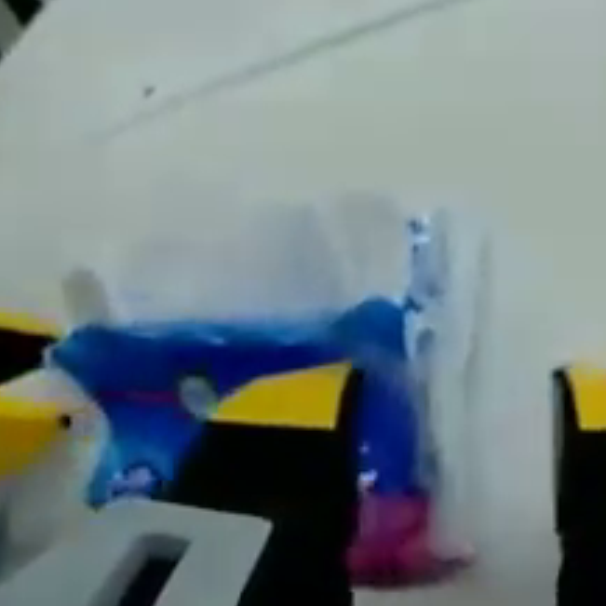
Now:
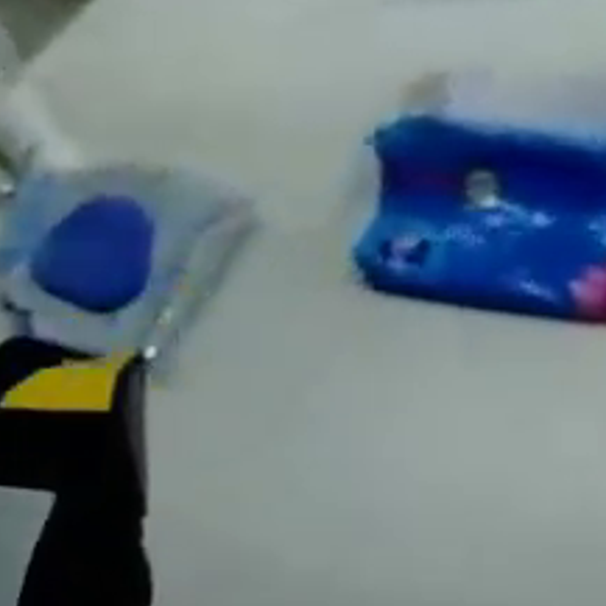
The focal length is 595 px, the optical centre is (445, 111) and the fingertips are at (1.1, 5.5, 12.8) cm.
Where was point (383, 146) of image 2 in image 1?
[73, 367]
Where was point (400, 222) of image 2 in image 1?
[130, 448]
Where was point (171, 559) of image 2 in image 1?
out of view
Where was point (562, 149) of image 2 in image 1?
[266, 343]
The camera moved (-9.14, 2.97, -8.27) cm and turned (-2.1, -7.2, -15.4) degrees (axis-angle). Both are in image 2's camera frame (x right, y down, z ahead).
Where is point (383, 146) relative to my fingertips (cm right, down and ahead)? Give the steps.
Same point in image 1: (73, 367)
Lens distortion: too large to triangulate
Estimated depth ≈ 25.3 cm
Right of the camera = (x - centre x) × depth / focal length = (383 - 445) × 25.3 / 595 = -2.6 cm
Down from the camera = (y - centre y) × depth / focal length = (146 - 111) × 25.3 / 595 = 1.5 cm
Offset = (right, down, depth) - fingertips = (-2.6, 1.5, 25.3) - (1.1, 5.5, 12.8) = (-3.7, -4.0, 12.5) cm
Between the fingers? no
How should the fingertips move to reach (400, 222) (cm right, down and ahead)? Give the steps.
Same point in image 1: (130, 448)
Lens distortion: too large to triangulate
Estimated depth ≈ 25.5 cm
Right of the camera = (x - centre x) × depth / focal length = (400 - 445) × 25.5 / 595 = -1.9 cm
Down from the camera = (y - centre y) × depth / focal length = (222 - 111) × 25.5 / 595 = 4.8 cm
Offset = (right, down, depth) - fingertips = (-1.9, 4.8, 25.5) - (1.1, 5.5, 12.8) = (-3.0, -0.7, 12.7) cm
Between the fingers? no
